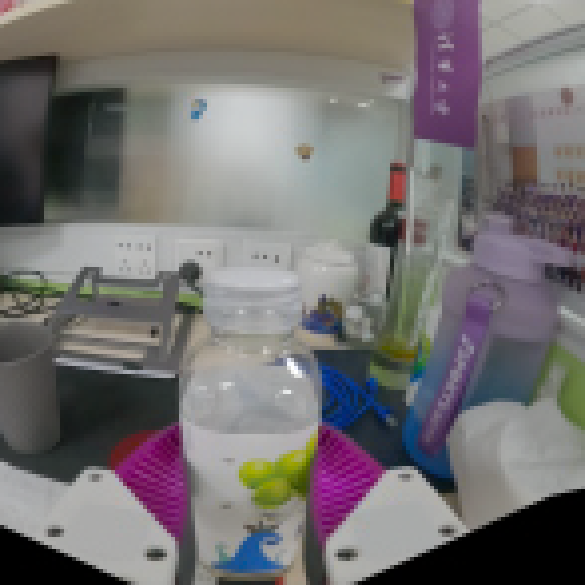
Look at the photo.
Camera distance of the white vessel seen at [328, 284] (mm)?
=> about 507 mm
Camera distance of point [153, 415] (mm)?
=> about 315 mm
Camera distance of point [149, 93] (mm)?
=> about 509 mm
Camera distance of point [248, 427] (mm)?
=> about 101 mm
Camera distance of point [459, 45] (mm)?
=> about 230 mm
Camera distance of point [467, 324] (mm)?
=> about 218 mm
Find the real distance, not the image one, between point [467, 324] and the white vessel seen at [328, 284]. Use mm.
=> about 299 mm
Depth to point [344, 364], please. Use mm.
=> about 477 mm
